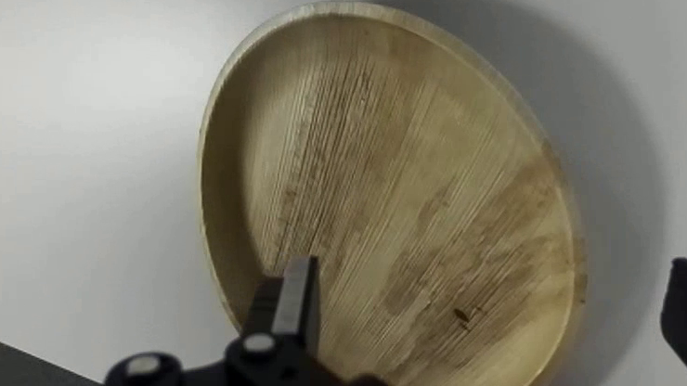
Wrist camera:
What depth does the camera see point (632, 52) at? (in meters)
Roughly 0.297m.
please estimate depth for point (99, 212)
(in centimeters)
Close to 55.0cm.
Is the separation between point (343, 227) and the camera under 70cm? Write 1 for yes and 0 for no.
1
